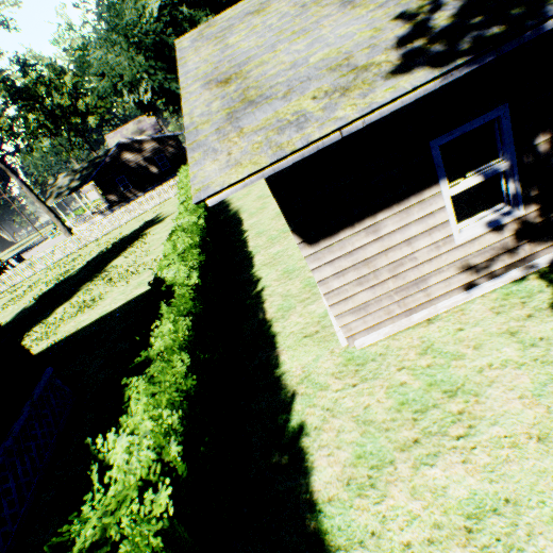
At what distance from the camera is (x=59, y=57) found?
50.4 m

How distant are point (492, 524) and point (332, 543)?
1594mm

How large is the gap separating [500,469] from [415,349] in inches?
75.2

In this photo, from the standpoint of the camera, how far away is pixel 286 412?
537cm

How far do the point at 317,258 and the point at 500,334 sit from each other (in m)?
2.75

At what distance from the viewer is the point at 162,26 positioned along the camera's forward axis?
3090 cm

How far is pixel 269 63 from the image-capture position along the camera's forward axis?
14.7 ft

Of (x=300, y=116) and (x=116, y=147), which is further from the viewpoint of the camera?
(x=116, y=147)

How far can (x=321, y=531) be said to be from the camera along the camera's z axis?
3.81 m

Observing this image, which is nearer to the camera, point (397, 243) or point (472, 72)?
point (472, 72)

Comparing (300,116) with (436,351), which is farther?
(436,351)

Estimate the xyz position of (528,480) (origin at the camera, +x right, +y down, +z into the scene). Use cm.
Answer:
(246, 198, 331)

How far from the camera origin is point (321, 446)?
15.2 ft

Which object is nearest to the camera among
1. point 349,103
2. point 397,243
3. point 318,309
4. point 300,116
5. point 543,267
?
point 349,103

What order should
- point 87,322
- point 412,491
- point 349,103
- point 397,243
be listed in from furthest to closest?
point 87,322 > point 397,243 > point 412,491 > point 349,103

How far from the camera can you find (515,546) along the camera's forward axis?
2998 millimetres

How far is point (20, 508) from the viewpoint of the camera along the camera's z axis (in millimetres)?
6207

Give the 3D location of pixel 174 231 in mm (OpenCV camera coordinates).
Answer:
(-3292, -1479, 11111)

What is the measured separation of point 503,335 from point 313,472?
3.18m

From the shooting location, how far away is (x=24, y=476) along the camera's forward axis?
7193 mm

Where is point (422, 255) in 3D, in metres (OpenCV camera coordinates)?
(2.18, -0.31, 5.02)

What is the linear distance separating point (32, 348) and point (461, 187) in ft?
52.9

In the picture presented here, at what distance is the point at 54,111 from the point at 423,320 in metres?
62.8
